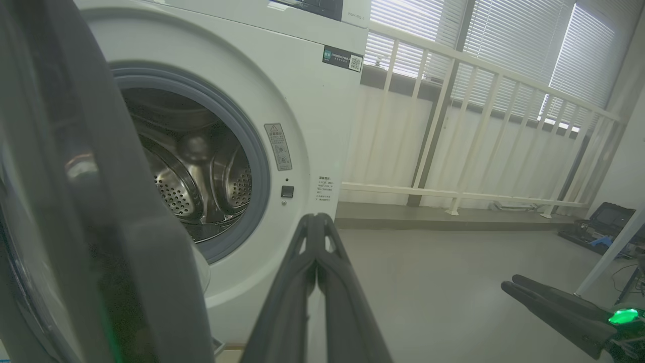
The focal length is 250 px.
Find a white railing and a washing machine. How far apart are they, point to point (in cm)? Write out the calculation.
White railing: at (464, 189), depth ~ 164.4 cm
Washing machine: at (236, 71), depth ~ 34.8 cm
Offset across the image ~ 110.0 cm
Depth offset = 164.4 - 34.8 = 129.6 cm
Total distance = sqrt(offset across the image**2 + depth offset**2) = sqrt(110.0**2 + 129.6**2) = 170.0 cm
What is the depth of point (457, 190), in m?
1.64
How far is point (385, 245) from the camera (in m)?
1.24
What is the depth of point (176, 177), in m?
0.65
